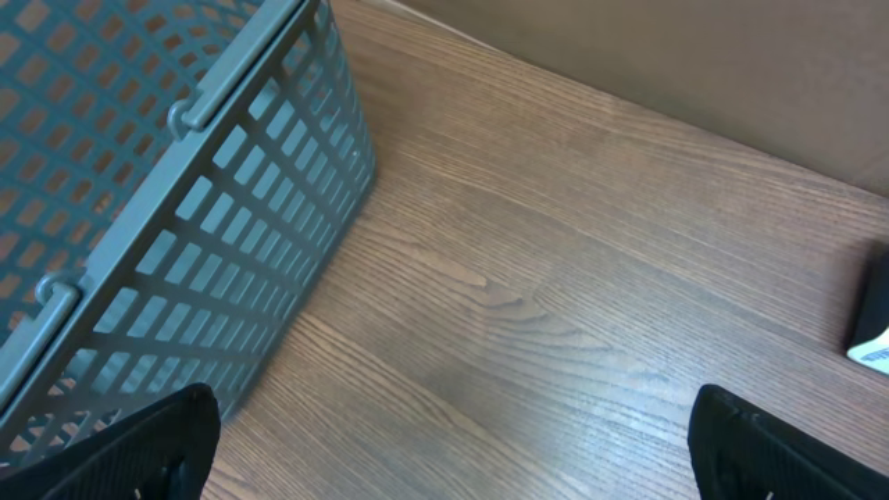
To line the gripper up with the basket near (186, 152), it needs to move 0.128 m left.
Seen from the camera, the basket near (186, 152) lies at a depth of 0.223 m.
